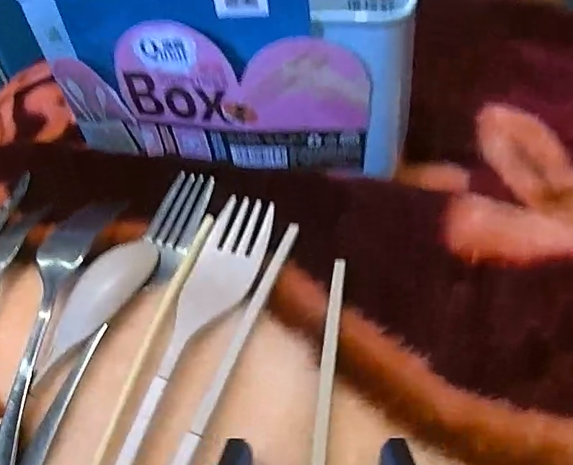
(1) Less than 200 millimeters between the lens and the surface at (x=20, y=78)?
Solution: No.
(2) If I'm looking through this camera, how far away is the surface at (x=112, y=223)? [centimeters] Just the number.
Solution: 19.4
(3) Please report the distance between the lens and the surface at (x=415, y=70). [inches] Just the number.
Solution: 10.1
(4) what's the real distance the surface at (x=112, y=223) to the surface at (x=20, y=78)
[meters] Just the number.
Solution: 0.280
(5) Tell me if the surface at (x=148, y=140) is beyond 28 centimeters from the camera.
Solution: No.
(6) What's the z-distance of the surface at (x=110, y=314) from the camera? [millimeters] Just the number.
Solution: 156
